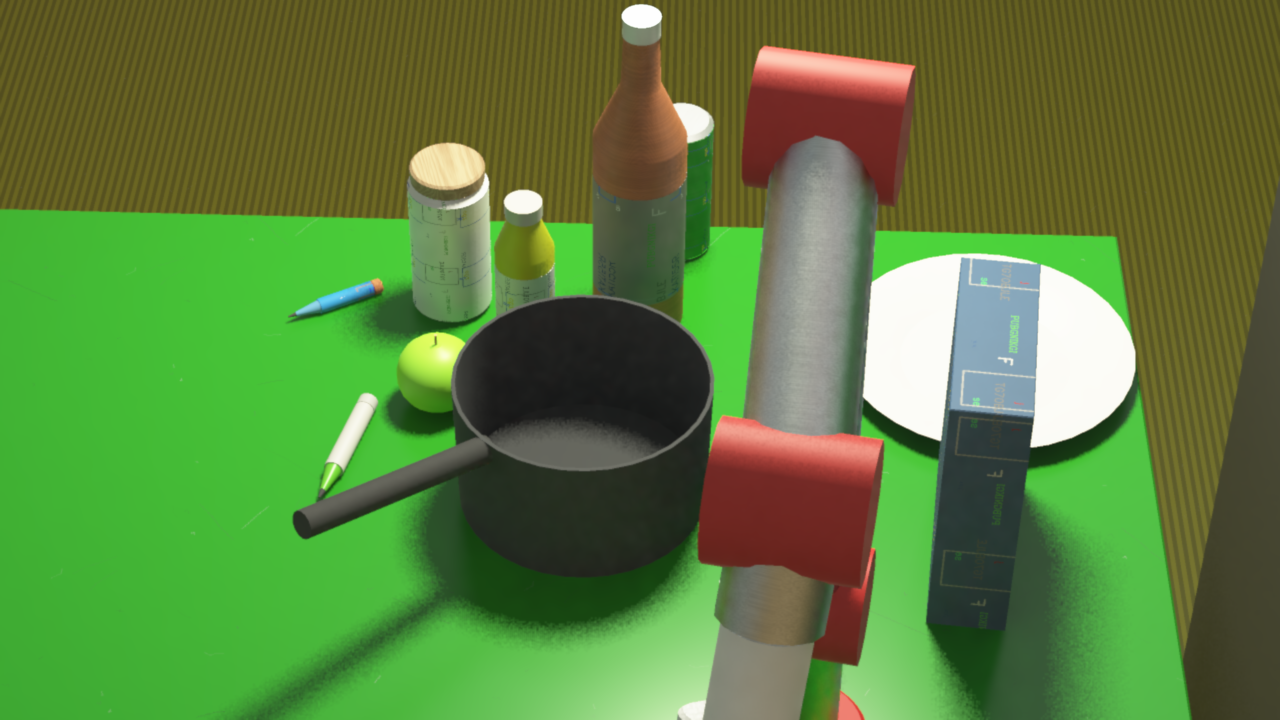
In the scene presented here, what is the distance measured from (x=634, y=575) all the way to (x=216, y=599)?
0.316 meters

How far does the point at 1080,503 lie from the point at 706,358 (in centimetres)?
31.9

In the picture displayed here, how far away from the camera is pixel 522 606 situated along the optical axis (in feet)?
7.123

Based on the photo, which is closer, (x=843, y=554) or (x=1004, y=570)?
(x=843, y=554)

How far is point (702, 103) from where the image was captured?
4076mm

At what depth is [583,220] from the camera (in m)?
3.876

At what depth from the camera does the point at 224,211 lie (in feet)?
12.735

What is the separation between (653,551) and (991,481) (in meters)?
0.285

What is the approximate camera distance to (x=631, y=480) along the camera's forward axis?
2.133 meters

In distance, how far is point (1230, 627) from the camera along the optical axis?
104.01 inches

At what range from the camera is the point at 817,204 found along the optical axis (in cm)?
159.0

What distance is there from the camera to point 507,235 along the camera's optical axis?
2.303m

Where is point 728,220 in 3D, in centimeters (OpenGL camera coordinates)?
(11.9, 18.7, -387.9)

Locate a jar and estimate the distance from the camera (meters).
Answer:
(449,232), 2.342 meters

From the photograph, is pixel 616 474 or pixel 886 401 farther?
pixel 886 401

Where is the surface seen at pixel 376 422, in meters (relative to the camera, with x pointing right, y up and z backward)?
(-0.212, -0.050, -2.321)

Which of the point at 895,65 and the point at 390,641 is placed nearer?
the point at 895,65

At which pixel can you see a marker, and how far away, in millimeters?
(348, 440), 2283 millimeters

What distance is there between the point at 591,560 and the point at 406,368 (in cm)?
23.8
